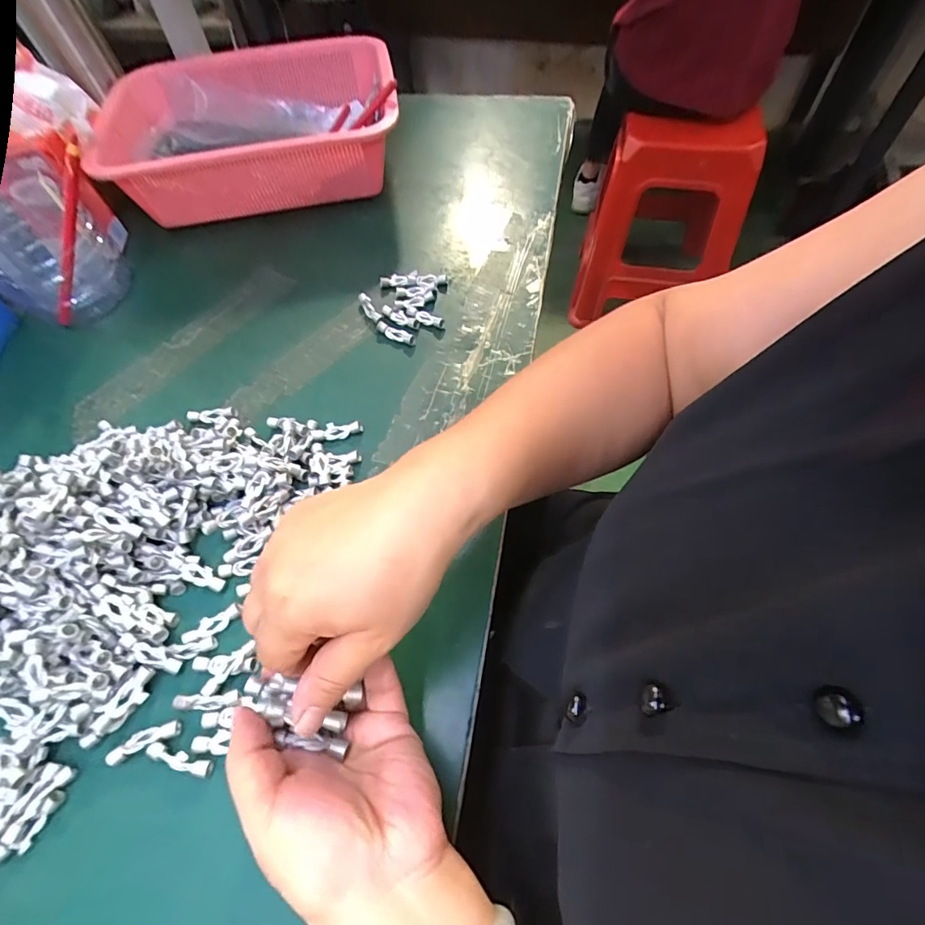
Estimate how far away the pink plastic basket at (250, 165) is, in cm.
53.3
